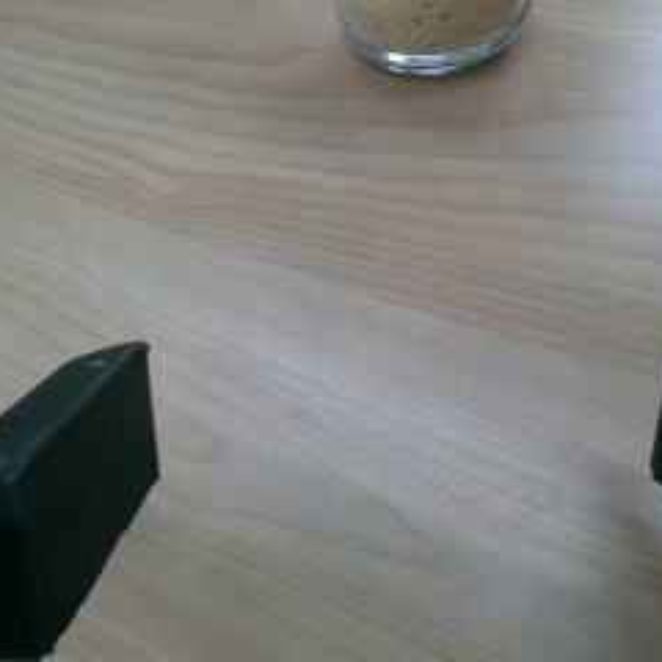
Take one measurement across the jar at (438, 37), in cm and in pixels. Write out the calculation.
Actual size: about 4.8 cm
Edge pixels: (348, 37), (514, 37)
Size in the image = 514 - 348 = 166 px
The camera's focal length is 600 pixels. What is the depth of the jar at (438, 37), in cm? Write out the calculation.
Distance = focal length * actual size / size in the image = 600 * 4.8 / 166 = 17.3 cm
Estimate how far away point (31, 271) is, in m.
0.159
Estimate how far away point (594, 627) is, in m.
0.099
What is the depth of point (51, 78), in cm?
20.8
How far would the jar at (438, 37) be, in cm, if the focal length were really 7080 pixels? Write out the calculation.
Distance = focal length * actual size / size in the image = 7080 * 4.8 / 166 = 204.7 cm
